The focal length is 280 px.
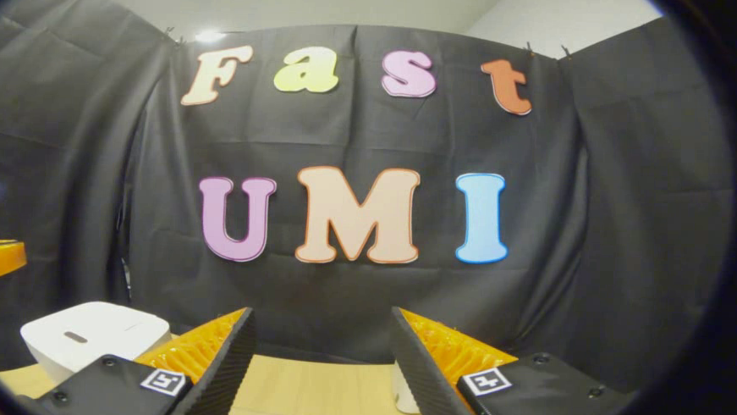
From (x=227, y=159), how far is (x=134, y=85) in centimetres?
52.9

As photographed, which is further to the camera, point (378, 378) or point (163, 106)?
point (163, 106)

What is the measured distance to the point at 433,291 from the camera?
0.811 m

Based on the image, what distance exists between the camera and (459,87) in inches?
37.08

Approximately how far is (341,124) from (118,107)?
0.839m

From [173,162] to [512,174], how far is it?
3.835 ft

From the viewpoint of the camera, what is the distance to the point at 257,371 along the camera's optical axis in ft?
1.776

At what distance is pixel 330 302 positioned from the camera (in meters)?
0.793

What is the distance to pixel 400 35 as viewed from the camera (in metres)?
0.996

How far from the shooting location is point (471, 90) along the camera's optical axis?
94.3cm

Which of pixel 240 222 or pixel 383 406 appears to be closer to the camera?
pixel 383 406

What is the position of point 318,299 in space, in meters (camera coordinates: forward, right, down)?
(0.791, -0.146, 0.323)

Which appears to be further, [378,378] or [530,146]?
[530,146]

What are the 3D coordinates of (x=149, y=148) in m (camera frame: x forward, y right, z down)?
(0.683, -0.730, -0.228)

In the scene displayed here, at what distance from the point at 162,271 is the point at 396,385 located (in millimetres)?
824

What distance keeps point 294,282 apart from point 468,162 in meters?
0.717

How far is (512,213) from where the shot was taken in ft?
2.714

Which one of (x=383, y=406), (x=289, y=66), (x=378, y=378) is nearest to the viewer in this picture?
(x=383, y=406)

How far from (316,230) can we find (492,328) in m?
0.684

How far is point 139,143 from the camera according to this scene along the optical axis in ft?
2.191

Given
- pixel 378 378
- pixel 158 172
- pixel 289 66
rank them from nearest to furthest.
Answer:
pixel 378 378, pixel 158 172, pixel 289 66

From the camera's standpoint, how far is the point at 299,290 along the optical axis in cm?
79.0

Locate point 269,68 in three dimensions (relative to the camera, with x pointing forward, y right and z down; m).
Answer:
(0.877, -0.362, -0.613)
